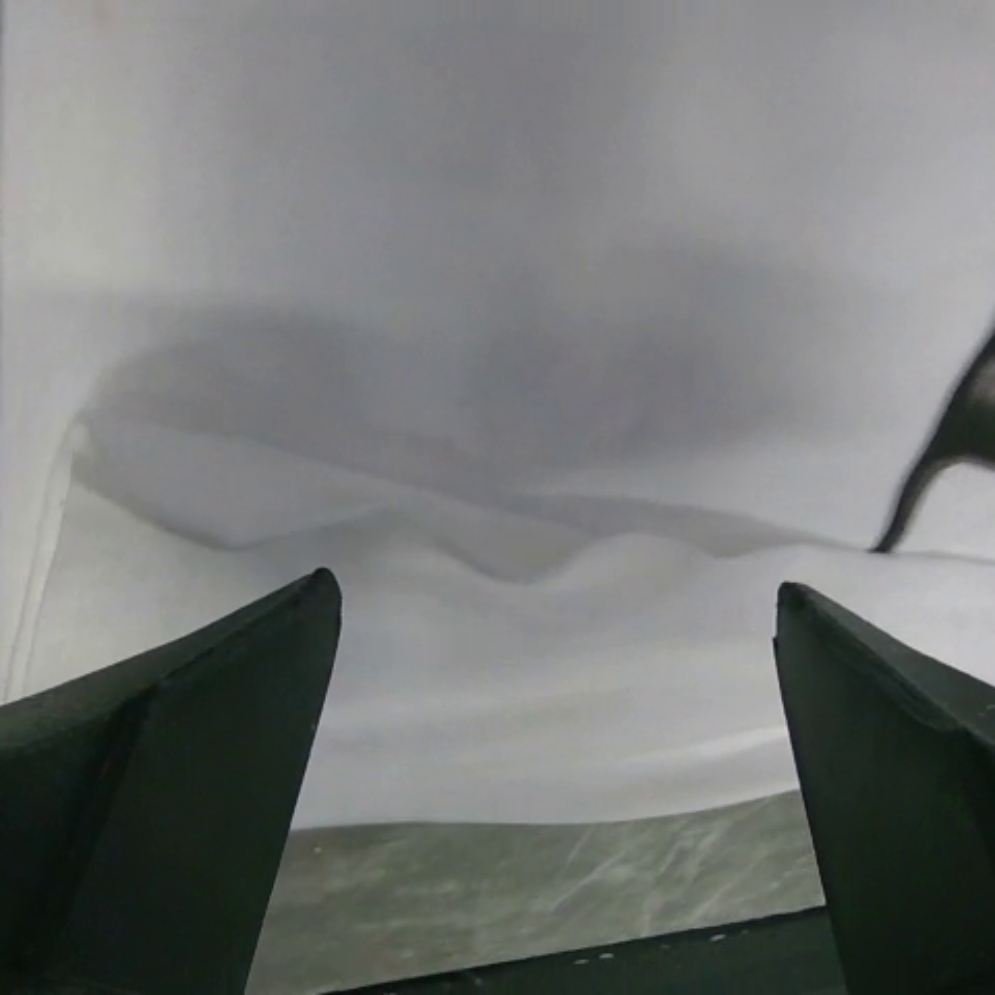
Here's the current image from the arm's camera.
Say how far the tool tip is from the white cloth seen at (558, 320).
1) 5.5 centimeters 2) 10.1 centimeters
1) 5.5 centimeters
